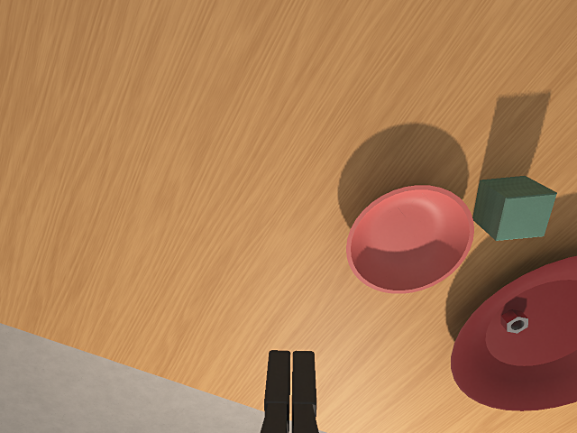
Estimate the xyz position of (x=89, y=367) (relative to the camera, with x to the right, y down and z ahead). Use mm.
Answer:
(-904, 687, 1505)

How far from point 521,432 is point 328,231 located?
0.332 metres

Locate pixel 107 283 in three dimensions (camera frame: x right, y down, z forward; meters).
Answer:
(-0.135, 0.050, 0.247)

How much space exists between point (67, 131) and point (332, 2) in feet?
0.544

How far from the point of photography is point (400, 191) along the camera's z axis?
198 millimetres

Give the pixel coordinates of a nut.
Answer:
(514, 321)

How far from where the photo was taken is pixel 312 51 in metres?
0.179

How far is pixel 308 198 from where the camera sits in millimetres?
219

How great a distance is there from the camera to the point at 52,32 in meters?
0.172

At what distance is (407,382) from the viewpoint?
0.309 m

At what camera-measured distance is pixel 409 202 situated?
0.218 metres

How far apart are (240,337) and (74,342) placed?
0.449ft

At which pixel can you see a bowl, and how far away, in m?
(410, 239), 0.231 m

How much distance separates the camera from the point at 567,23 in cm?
17.6

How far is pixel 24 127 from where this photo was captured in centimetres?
19.3

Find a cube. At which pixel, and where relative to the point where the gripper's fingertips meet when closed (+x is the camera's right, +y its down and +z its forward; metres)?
(513, 207), offset (0.130, -0.064, 0.063)

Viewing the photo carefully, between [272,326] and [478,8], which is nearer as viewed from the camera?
[478,8]

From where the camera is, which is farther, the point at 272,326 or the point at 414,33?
the point at 272,326

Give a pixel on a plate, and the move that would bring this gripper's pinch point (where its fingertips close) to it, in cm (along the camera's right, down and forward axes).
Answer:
(527, 354), offset (20.8, 6.2, 16.0)

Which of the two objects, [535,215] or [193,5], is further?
[535,215]

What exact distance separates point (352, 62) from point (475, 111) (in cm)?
8.0
